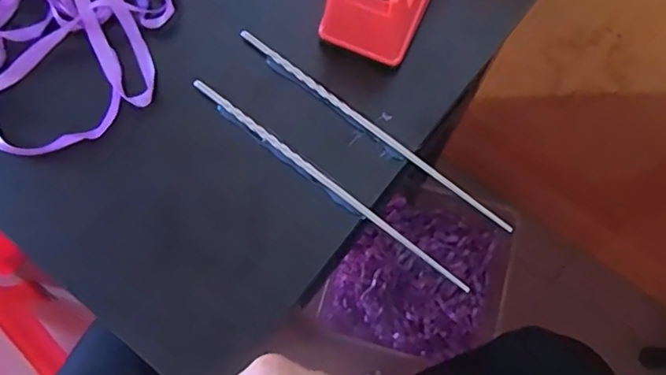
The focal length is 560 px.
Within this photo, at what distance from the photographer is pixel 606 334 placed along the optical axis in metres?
1.046

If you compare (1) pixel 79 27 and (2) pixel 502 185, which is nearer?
(1) pixel 79 27

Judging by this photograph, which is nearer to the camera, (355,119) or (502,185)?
(355,119)

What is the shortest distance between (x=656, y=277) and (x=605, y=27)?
54.4 cm

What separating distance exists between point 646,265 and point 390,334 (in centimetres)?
46.0

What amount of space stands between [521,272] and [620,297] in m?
0.179

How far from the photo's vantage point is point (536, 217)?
988 mm

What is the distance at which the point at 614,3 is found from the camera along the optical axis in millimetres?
594

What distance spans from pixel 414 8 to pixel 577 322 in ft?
2.940

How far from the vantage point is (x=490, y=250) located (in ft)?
3.453

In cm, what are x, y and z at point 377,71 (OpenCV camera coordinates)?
(3.2, -8.3, 39.8)

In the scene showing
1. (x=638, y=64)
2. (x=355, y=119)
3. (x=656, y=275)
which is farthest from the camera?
(x=656, y=275)

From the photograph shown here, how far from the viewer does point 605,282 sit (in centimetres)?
101.6

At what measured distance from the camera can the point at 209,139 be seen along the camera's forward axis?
1.224ft

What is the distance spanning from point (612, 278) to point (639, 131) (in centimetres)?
37.0

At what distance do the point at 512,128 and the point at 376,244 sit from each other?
31.7 cm

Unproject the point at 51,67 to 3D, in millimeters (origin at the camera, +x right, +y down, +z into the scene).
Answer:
(-197, -84, 389)

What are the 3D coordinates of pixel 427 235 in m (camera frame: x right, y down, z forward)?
(0.174, 0.088, 1.021)

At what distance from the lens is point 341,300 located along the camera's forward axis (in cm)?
104.4

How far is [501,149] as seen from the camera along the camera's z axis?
920 millimetres

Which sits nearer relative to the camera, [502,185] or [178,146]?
[178,146]

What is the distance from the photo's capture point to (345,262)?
1036 millimetres

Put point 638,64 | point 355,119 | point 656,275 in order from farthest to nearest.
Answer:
point 656,275
point 638,64
point 355,119
